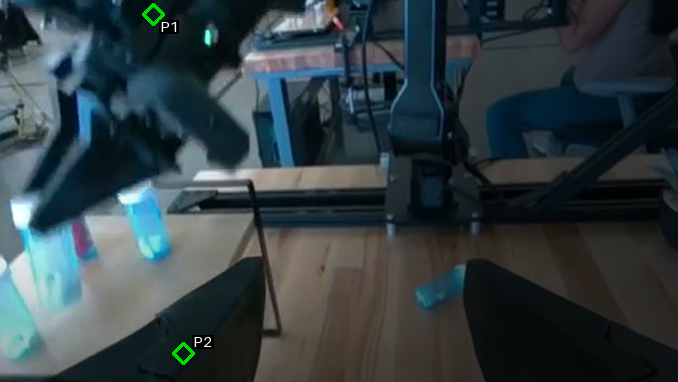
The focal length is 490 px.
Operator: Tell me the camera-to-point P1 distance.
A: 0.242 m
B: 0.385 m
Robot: A
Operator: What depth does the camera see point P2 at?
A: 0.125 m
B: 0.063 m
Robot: B
